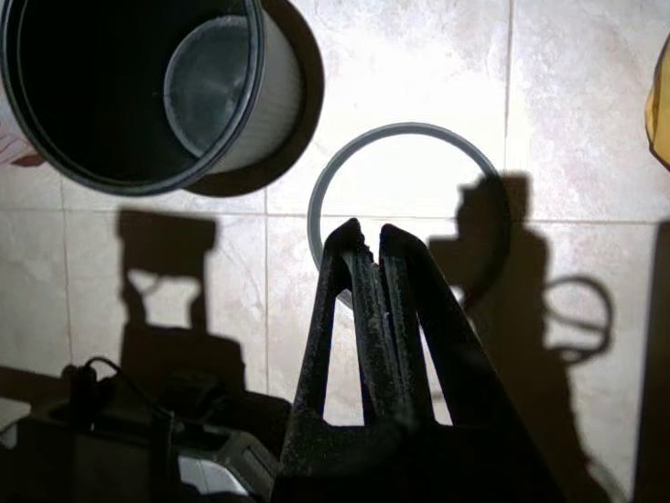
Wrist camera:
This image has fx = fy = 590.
- Which is more close to camera, the spot at pixel [229, 495] or the spot at pixel [597, 191]?
- Going with the spot at pixel [229, 495].
- Quick one: depth of the spot at pixel [441, 150]?
- I'd estimate 28.9 in.
- From this vantage point, how far off is the spot at pixel [405, 212]?
- The depth is 29.7 in.
